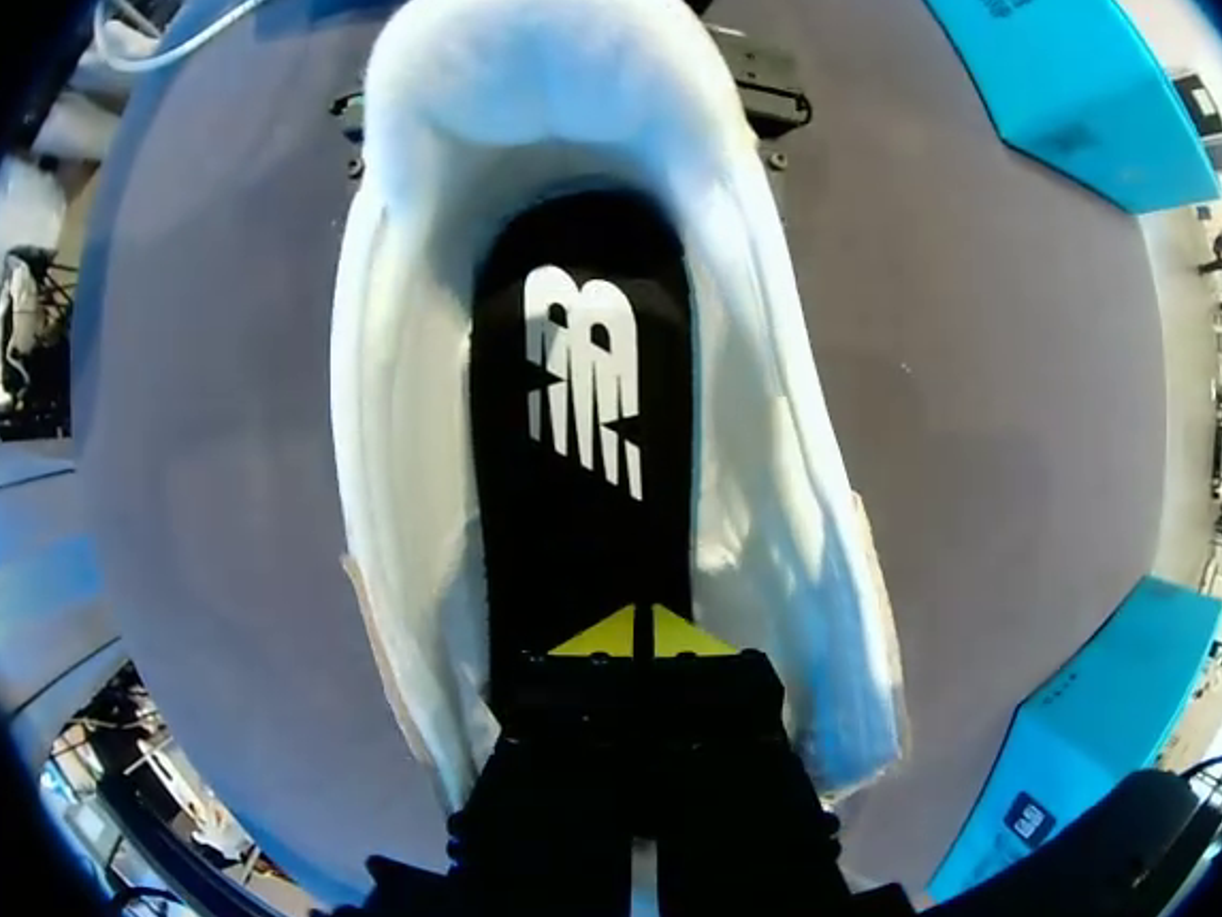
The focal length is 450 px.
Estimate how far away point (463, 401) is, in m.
0.107
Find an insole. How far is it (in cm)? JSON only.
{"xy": [581, 344], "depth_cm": 10.7}
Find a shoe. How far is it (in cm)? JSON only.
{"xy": [581, 421], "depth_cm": 11.0}
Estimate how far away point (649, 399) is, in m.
0.110
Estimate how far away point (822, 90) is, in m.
0.149
